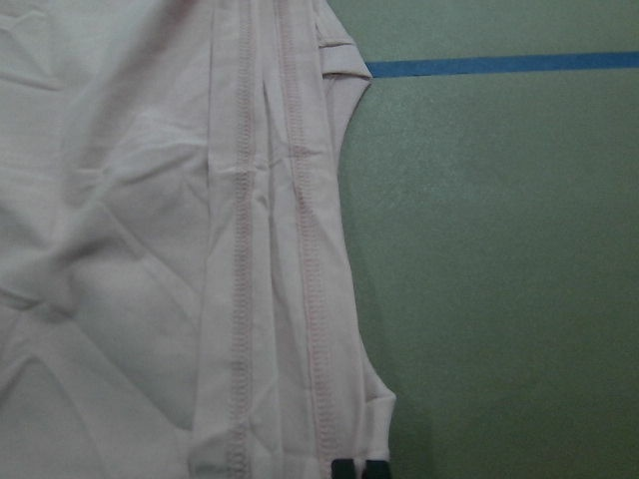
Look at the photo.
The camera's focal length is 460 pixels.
Give the depth of point (x=487, y=214) relative to the camera.
Answer: Around 20.4 cm.
Give the depth of point (x=293, y=450) relative to the camera.
Answer: Around 16.7 cm.
Give the depth of point (x=619, y=418) relative to the camera.
Answer: Around 17.5 cm.
Give the depth of point (x=251, y=366) relative to the camera.
Answer: Around 17.9 cm.
